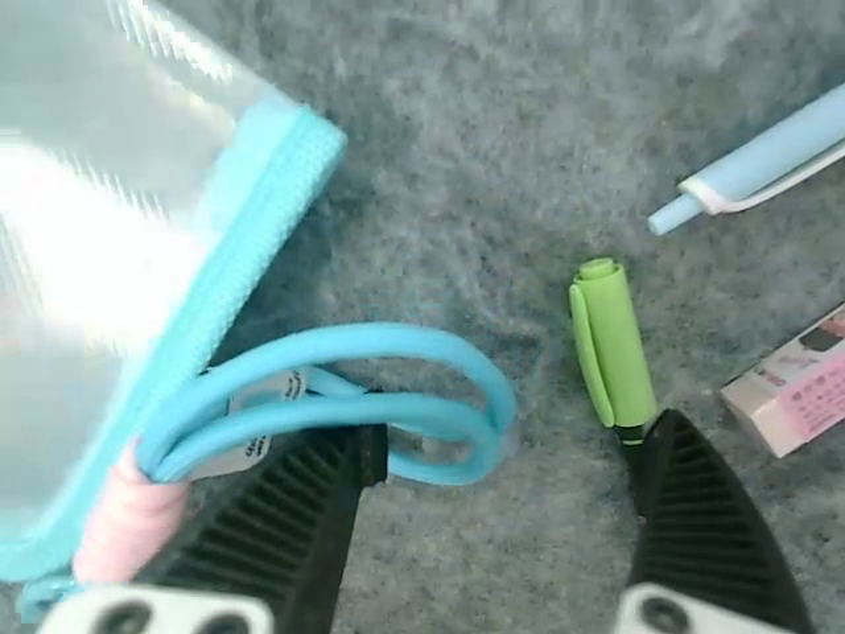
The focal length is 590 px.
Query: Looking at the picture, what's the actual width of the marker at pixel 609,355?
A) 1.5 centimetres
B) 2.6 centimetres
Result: A
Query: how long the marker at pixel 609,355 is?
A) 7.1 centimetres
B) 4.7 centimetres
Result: B
